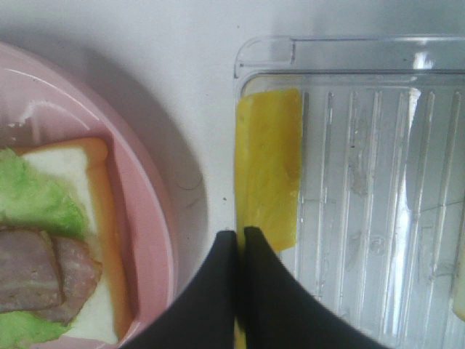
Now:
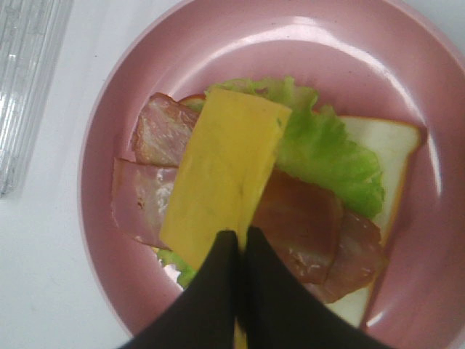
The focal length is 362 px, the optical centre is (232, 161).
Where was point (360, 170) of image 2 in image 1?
[55, 198]
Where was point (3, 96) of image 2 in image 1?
out of view
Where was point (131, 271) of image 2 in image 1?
out of view
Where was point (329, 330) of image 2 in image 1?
on the gripper
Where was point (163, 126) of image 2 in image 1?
out of view
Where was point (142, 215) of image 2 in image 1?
out of view
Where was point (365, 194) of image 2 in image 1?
[68, 216]
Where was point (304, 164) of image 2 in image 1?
[7, 211]
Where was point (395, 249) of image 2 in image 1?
[131, 238]
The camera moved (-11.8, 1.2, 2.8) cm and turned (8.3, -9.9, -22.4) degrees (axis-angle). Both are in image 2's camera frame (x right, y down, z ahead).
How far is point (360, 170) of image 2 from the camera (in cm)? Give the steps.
Same point in image 1: (55, 198)
Lens distortion: small
Without the rotation = (55, 198) rotated by (-8.3, 9.9, 22.4) degrees = (114, 191)
Disparity in x = 114 - 360 = -246 px
Pixels from centre = 114 - 232 = -118 px
Depth = (focal length × move right - pixels from centre × move ahead) / disparity = (362 × (-11.8) - (-118) × 2.8) / (-246) = (-4271.6 - (-330.4)) / (-246) = -3941.2 / (-246) = 16.0 cm
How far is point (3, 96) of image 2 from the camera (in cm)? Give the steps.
Same point in image 1: out of view, so can't triangulate
Depth ≈ 27.6 cm
